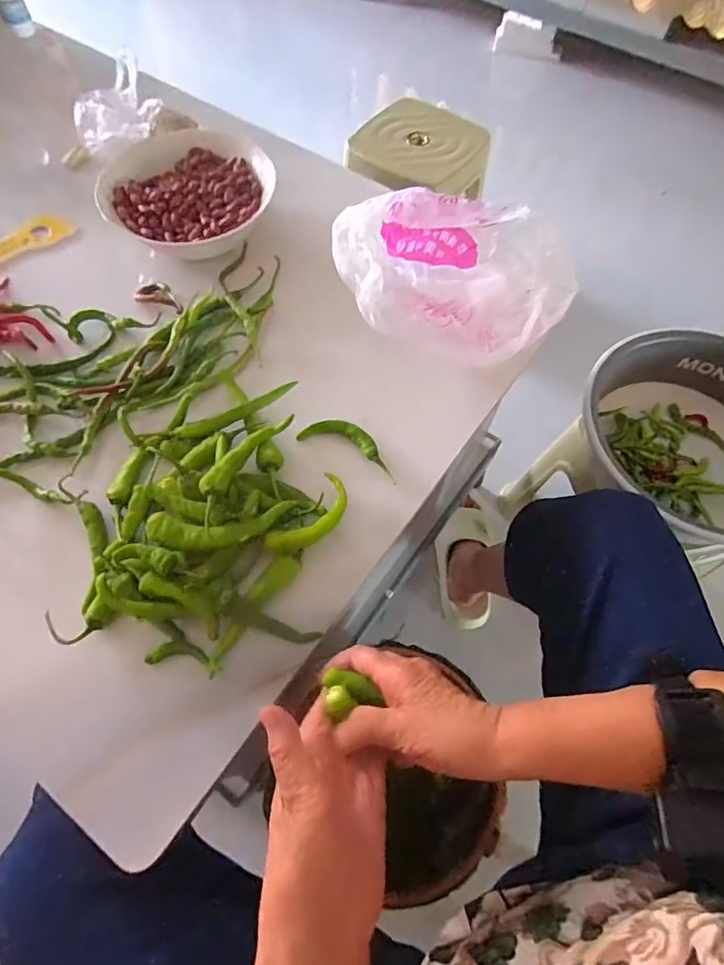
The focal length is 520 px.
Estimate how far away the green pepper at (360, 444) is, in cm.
49.2
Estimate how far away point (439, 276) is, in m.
0.476
